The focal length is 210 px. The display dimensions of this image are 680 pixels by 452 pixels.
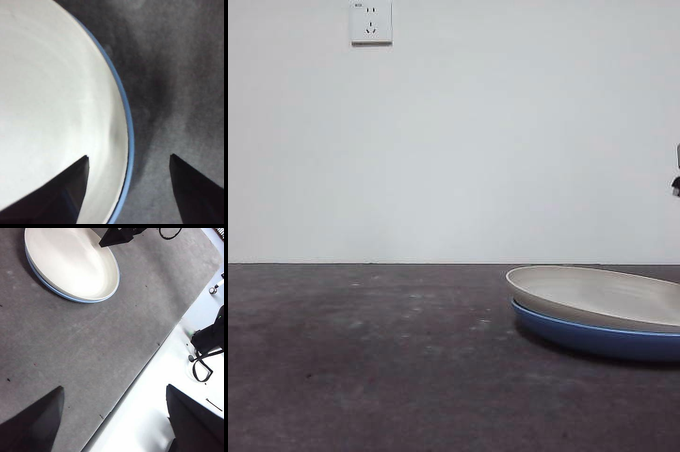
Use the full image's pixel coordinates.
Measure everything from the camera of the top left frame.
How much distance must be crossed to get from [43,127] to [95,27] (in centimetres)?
8.4

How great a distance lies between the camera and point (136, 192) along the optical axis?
155 millimetres

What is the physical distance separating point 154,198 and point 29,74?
0.13 m

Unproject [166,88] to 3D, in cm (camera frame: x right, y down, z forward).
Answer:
(3.8, -1.7, 14.4)

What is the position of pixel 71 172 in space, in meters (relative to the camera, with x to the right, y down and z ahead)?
(-0.018, 0.028, 0.100)

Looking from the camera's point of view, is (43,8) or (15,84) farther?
(15,84)

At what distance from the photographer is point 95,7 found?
0.495 feet

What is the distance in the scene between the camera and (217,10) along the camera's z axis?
5.19 inches

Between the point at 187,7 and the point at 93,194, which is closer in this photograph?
the point at 187,7

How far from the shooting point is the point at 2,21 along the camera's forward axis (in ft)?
0.54

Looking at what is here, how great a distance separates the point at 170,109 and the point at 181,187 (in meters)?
0.06

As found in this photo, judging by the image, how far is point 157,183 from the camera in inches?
5.94

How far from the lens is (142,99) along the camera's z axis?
0.15 m

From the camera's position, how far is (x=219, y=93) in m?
0.14

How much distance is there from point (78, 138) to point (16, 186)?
68 millimetres

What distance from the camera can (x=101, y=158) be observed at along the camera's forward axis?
0.16 metres

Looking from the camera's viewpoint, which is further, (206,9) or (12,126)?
(12,126)

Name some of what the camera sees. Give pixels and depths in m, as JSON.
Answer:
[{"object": "white plate", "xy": [40, 107], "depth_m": 0.167}, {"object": "desk", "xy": [208, 70], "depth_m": 0.136}]
